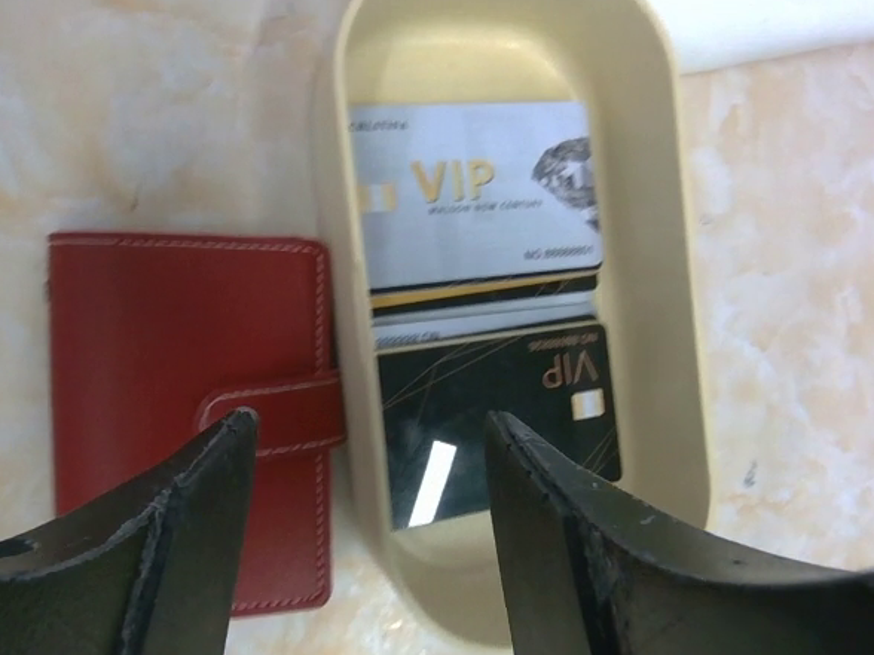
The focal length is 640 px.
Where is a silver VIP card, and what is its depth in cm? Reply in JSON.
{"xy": [476, 196], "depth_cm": 20.0}
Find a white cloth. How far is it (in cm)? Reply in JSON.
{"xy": [730, 25], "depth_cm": 21.4}
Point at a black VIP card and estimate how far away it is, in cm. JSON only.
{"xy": [534, 375], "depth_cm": 20.5}
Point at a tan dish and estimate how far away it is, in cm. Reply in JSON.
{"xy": [437, 45], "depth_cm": 20.9}
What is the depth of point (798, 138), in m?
0.248
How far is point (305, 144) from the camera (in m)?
0.199
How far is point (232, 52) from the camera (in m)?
0.194
